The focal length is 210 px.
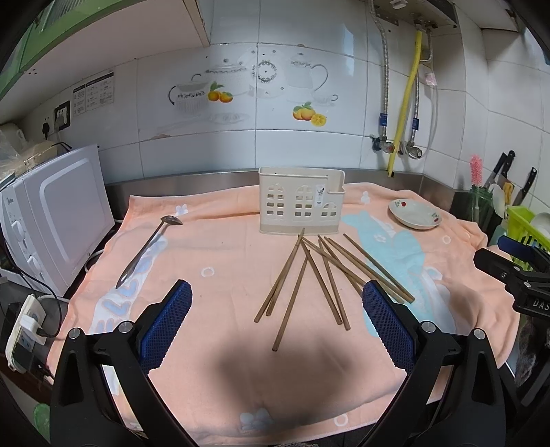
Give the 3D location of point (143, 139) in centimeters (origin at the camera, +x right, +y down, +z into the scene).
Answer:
(-36.9, -22.8, 46.6)

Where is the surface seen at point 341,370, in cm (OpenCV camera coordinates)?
(8.2, 18.9, 21.1)

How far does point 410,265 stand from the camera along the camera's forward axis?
0.39m

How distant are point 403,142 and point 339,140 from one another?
0.25 m

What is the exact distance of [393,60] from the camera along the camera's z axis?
18.10 inches

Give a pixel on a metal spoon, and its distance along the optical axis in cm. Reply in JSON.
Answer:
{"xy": [131, 267], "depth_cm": 34.6}

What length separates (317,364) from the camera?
0.729ft

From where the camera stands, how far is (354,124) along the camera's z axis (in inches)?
22.20

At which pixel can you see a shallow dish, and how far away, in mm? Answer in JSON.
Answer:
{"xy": [414, 215], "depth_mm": 586}

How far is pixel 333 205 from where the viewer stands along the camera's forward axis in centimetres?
46.9

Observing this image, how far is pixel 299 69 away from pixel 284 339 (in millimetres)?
607

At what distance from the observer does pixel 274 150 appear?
1.846 ft

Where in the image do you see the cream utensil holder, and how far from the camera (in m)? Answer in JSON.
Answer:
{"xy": [301, 199], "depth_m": 0.456}

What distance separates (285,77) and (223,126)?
0.21 metres

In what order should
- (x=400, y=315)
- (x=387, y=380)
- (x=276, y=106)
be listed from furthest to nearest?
(x=276, y=106), (x=387, y=380), (x=400, y=315)

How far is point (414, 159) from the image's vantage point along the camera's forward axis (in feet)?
1.99

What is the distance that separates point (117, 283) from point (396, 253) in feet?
1.97

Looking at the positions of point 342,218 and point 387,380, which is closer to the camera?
point 387,380

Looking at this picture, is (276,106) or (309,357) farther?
(276,106)

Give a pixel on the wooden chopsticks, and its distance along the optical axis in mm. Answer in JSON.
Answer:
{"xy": [319, 276], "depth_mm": 365}

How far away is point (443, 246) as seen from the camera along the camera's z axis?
0.44 metres
